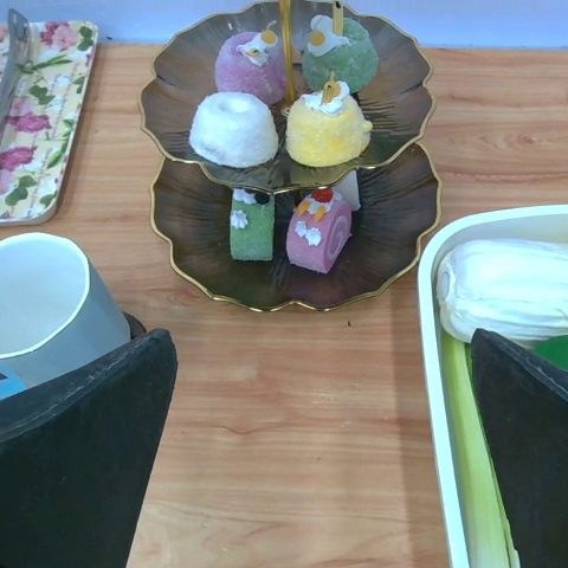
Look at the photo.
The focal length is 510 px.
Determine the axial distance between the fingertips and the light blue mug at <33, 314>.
4.4 inches
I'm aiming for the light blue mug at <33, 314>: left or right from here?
left
